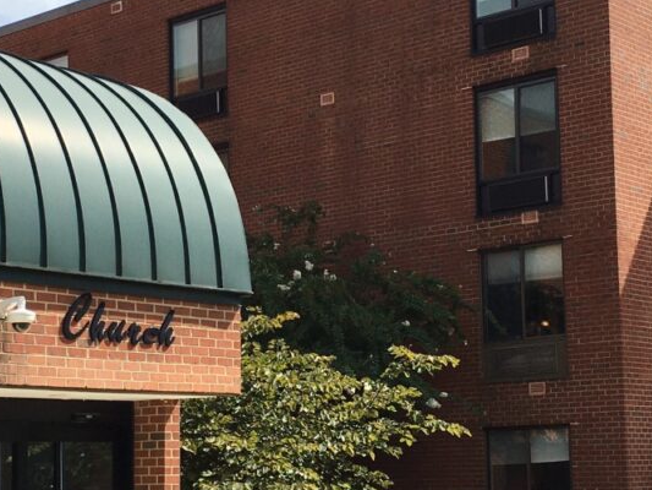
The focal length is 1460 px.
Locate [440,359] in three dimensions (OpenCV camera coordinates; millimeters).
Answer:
(1763, 1757, 22391)

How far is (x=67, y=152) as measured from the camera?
42.6 ft

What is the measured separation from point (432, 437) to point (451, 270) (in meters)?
2.94

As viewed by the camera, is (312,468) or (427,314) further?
(427,314)

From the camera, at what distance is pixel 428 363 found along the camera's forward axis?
2202 centimetres

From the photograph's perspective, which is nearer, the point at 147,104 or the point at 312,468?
the point at 147,104

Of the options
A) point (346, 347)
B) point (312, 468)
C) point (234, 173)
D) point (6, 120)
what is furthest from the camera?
point (234, 173)

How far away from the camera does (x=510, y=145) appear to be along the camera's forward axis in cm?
2520

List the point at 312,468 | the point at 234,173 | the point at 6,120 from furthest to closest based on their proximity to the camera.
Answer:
the point at 234,173 > the point at 312,468 > the point at 6,120

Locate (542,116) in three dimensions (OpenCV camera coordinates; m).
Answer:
(3.64, -2.15, 24.90)

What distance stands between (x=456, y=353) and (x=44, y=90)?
1310 centimetres

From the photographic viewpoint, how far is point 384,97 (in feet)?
88.4

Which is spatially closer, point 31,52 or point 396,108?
point 396,108

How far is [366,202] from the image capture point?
26.9m

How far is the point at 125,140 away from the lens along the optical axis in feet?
45.1

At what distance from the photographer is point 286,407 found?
18.5 m

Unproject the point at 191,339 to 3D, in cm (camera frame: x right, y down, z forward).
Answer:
(-129, 91, 1386)

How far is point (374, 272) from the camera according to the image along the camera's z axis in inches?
998

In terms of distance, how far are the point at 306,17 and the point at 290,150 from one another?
255cm

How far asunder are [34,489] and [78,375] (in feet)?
5.98

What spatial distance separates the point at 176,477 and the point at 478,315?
11.1 meters

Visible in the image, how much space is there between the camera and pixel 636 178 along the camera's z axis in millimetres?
24237

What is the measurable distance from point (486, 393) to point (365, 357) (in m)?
2.46
